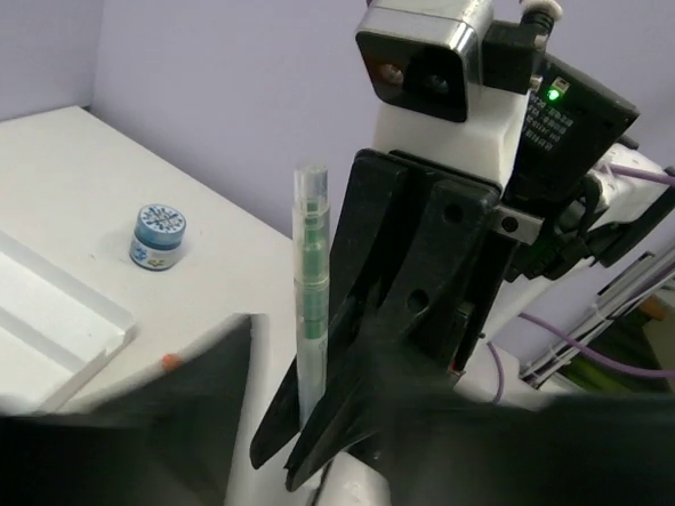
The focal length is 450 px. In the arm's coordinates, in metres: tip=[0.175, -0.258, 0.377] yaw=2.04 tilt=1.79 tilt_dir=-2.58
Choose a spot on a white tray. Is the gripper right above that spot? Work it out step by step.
White tray: at (42, 331)
Where the gripper would land: (286, 367)
Offset right in the picture ≈ -0.176 m
Offset up in the picture ≈ 0.230 m
Picture right, in the arm's axes = (cos(yaw), sin(yaw)) = (cos(2.04), sin(2.04)) = (-0.452, 0.892)
Picture up, in the arm's axes = (-sin(yaw), cos(yaw)) = (-0.892, -0.452)
Move = offset right * picture right + offset up * picture up = -0.176 * (-0.452, 0.892) + 0.230 * (-0.892, -0.452) = (-0.126, -0.261) m
Goal = tip + move = (0.175, -0.258) + (-0.126, -0.261) = (0.049, -0.519) m
Length of the move = sqrt((-0.126)^2 + (-0.261)^2) = 0.290 m
Lined up (within 0.02 m)? 0.290 >= 0.02, so no
